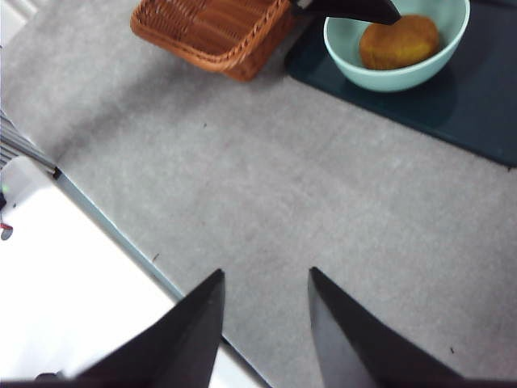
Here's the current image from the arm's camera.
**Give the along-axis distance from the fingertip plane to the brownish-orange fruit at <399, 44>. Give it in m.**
0.243

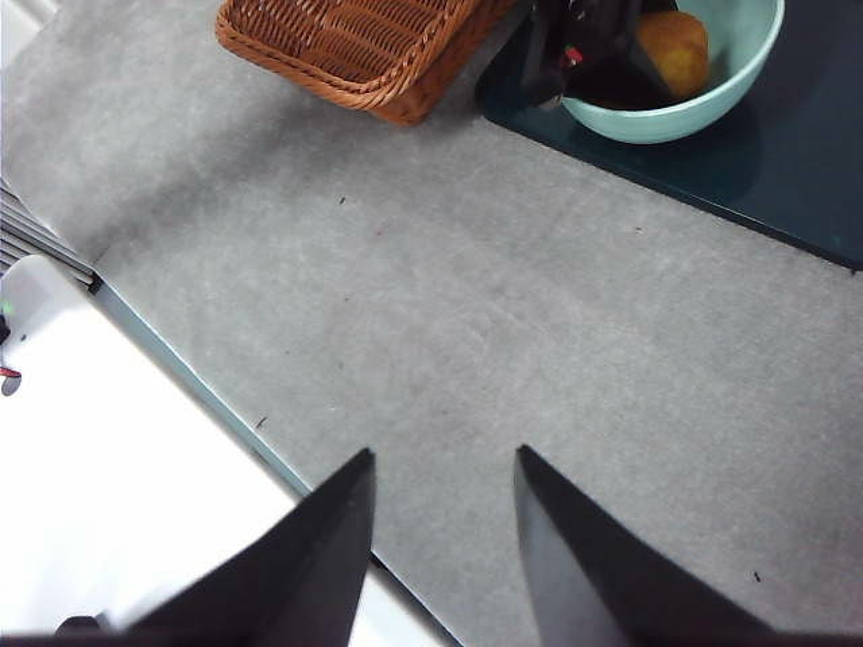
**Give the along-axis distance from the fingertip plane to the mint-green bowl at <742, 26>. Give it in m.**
0.262

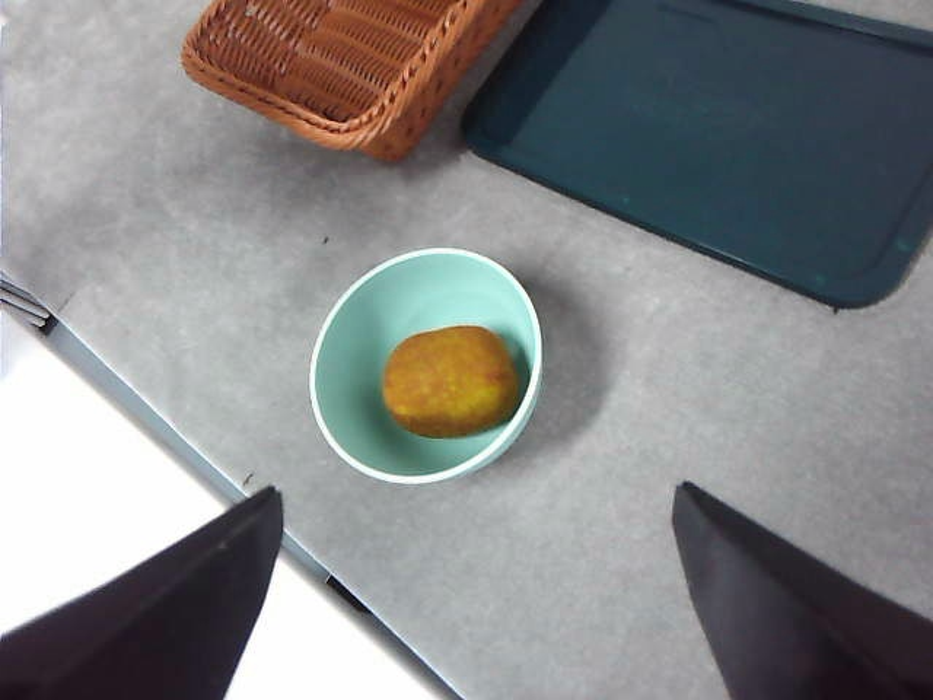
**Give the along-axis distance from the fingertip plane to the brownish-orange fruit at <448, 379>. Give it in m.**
0.192

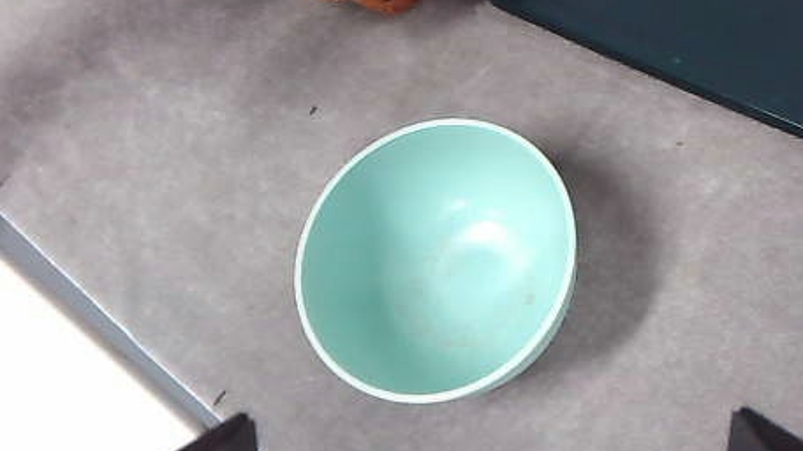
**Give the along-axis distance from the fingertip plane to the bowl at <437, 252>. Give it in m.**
0.246

